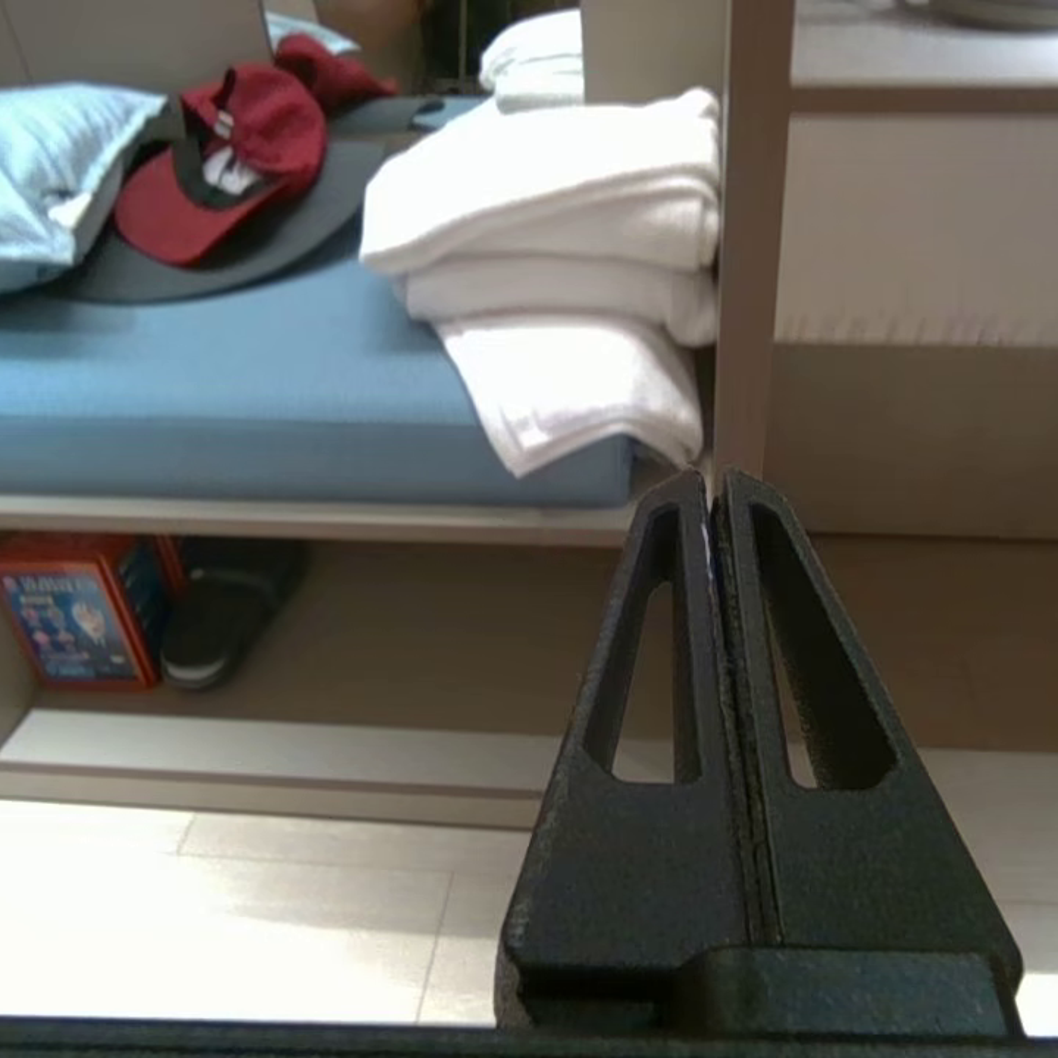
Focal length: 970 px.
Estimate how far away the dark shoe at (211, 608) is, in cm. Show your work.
True size ≈ 11.7 cm
Edge pixels: (172, 600), (272, 622)
Size in pixels = √((272 - 172)² + (622 - 600)²) = 102 px
Depth = focal length × true size / size in pixels = 970 × 11.7 / 102 = 111.3 cm
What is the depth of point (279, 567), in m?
1.215
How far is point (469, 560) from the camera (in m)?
1.291
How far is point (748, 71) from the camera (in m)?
0.552
